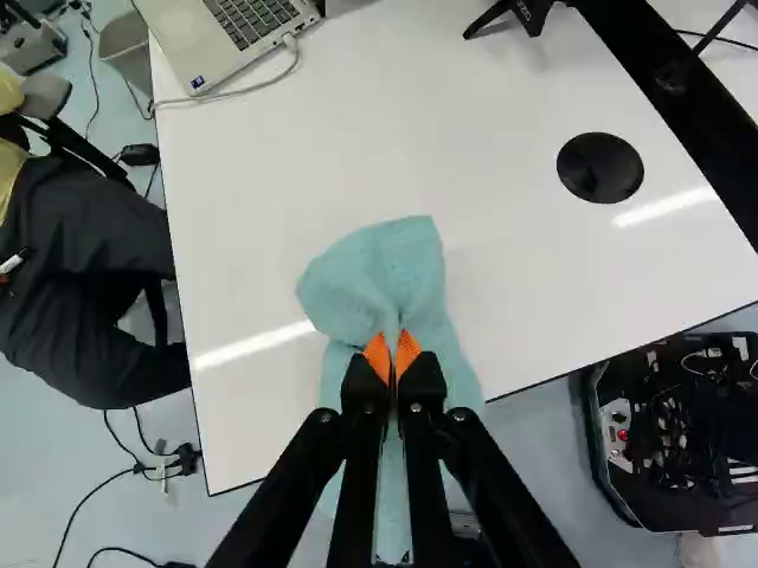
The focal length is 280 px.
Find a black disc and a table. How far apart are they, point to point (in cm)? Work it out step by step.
Black disc: pixel (602, 168), depth ≈ 30.7 cm
Table: pixel (511, 308), depth ≈ 28.7 cm
Offset across the image ≈ 18.8 cm
Depth offset = 30.7 − 28.7 = 2.0 cm
Distance = √(offset across the image² + depth offset²) = √(18.8² + 2.0²) = 18.9 cm
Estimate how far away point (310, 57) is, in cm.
39.4
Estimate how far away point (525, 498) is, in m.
0.09
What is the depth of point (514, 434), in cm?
94.4
